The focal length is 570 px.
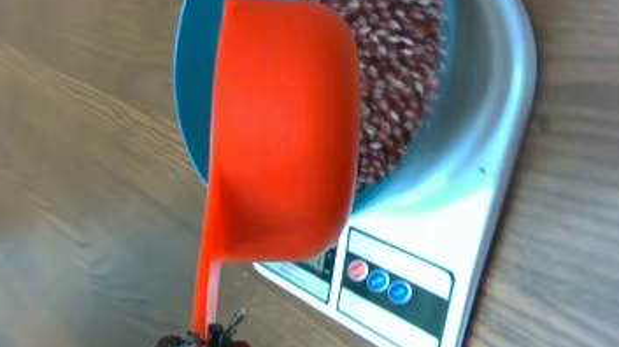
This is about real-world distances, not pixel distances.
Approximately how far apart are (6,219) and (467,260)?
0.683m

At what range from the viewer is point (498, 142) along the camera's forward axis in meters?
0.279

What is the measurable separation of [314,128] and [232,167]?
0.054ft

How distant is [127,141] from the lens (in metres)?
0.537

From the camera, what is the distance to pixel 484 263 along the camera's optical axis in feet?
1.012

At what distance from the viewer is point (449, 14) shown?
20.4 cm

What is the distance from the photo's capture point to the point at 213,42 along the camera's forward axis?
322 millimetres

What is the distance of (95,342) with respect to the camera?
57.7 centimetres

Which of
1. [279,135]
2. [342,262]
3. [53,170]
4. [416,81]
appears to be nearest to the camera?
[279,135]

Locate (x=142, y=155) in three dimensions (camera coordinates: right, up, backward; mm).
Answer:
(-157, 17, -518)

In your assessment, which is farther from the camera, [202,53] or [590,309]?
[202,53]

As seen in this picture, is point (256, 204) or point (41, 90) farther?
point (41, 90)

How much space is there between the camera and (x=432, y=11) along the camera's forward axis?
0.270 meters

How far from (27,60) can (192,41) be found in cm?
50.3

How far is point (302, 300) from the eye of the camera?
15.31 inches

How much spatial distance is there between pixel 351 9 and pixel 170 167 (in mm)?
250

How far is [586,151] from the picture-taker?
278mm

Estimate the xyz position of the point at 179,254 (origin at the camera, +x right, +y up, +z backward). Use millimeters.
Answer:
(-112, -70, -479)

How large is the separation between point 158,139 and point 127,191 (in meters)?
0.074

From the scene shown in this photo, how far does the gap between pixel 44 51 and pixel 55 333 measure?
34.8cm

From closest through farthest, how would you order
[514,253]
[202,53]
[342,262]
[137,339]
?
[514,253] → [202,53] → [342,262] → [137,339]

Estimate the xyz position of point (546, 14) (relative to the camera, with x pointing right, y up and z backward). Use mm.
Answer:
(111, 76, -289)

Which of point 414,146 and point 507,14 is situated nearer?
point 414,146
